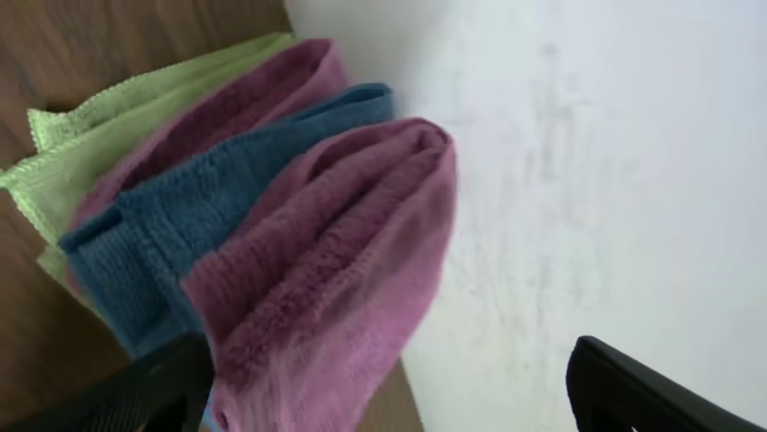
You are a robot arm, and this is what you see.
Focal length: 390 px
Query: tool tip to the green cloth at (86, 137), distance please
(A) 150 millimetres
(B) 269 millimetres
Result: A
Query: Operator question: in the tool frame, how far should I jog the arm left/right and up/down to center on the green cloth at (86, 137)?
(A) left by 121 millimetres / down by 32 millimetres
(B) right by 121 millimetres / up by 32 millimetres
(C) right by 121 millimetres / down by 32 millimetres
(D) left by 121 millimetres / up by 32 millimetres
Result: D
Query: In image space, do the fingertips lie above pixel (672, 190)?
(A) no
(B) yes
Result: A
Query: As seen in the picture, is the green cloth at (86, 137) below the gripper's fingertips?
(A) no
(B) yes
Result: A
